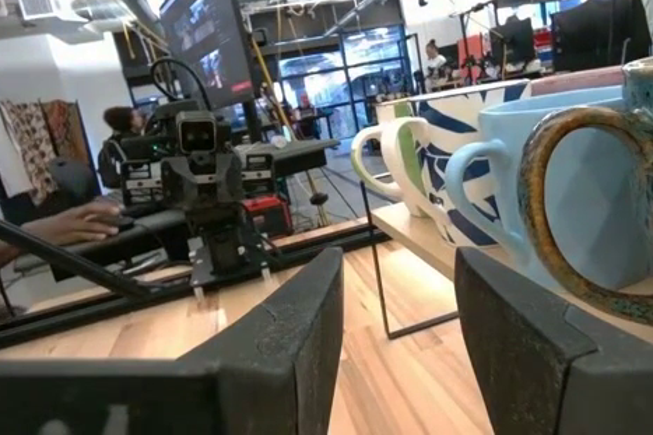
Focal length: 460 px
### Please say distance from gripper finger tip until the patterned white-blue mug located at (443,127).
0.196 meters

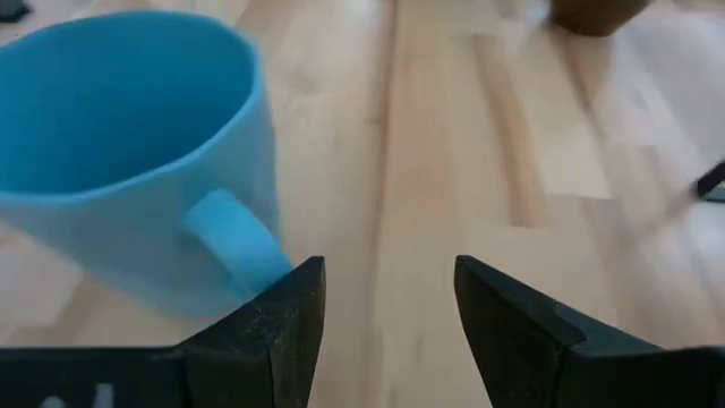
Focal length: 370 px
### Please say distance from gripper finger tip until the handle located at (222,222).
0.050 meters

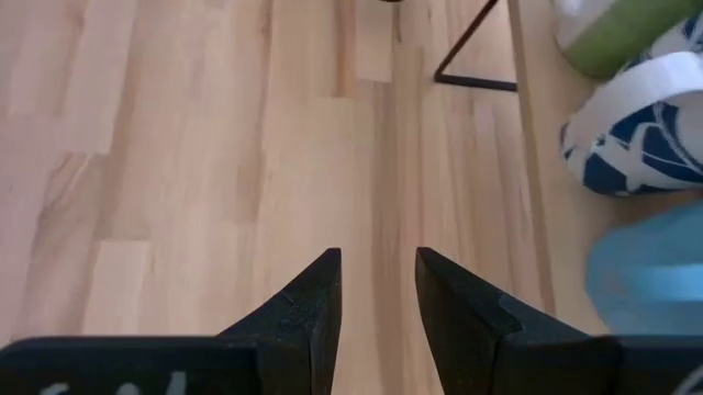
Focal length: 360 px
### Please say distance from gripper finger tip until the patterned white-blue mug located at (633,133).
0.155 meters

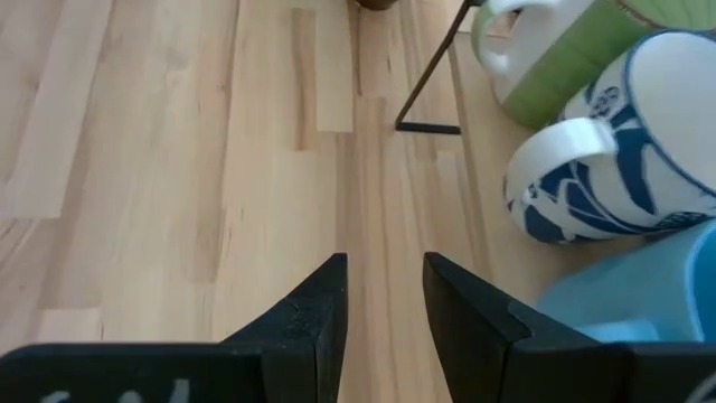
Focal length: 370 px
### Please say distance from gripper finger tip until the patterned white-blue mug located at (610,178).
0.115 meters

